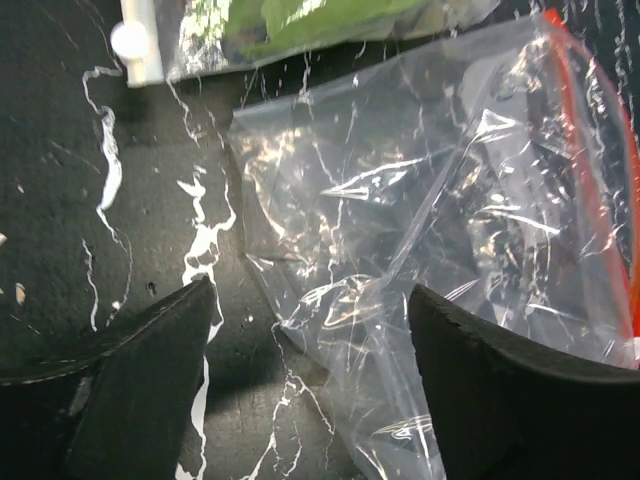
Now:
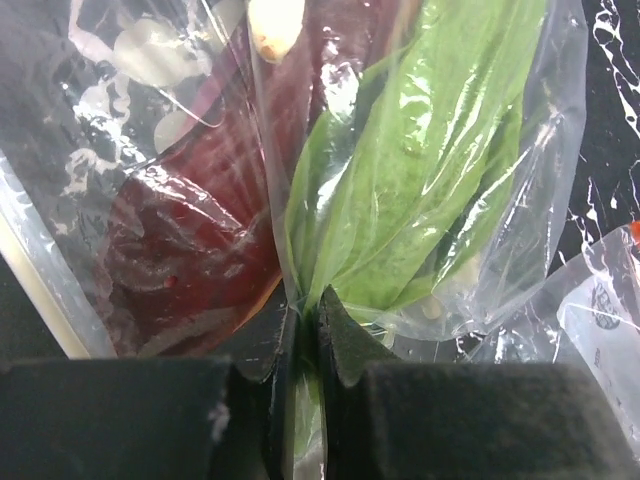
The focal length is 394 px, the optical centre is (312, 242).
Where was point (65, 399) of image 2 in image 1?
on the gripper
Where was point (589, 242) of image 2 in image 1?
[535, 11]
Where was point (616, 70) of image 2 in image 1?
out of view
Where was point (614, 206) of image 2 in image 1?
out of view
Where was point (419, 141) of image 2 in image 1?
out of view
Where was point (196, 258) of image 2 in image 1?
out of view
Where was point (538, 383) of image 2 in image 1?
on the gripper
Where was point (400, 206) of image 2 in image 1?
out of view
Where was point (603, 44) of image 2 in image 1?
out of view
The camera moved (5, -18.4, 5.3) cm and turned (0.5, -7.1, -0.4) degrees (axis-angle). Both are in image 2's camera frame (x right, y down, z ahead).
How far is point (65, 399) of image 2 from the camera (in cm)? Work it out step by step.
Same point in image 1: it moves with the camera, so can't triangulate
Depth by eye ≈ 3.1 cm
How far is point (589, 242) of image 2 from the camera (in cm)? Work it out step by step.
Same point in image 1: (535, 11)
Lens distortion: small
With the camera's turn undone = (535, 11) rotated by (-0.5, 7.1, 0.4) degrees = (605, -2)
Parallax in y = -2 − 242 = -244 px
Pixels from centre = -2 − 242 = -244 px
Depth = (focal length × move down − pixels from centre × move ahead) ÷ parallax = (394 × (-18.4) − (-244) × 5.3) ÷ (-244) = (-7249.6 − (-1293.2)) ÷ (-244) = -5956.4 ÷ (-244) = 24.4 cm
